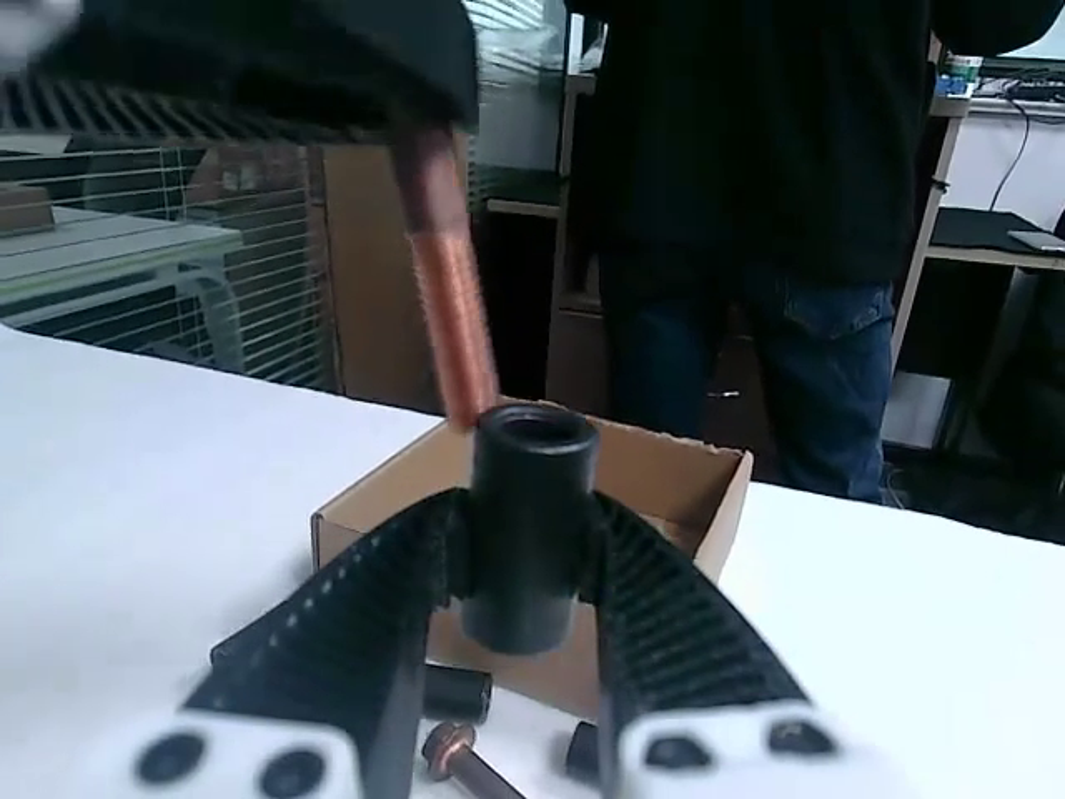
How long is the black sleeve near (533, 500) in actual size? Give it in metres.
0.044 m.
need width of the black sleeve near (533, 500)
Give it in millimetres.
20 mm.
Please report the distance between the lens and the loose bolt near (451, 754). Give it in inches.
10.7 in.
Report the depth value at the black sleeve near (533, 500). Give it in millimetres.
121 mm.
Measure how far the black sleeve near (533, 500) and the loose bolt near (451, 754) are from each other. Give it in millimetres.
190 mm.
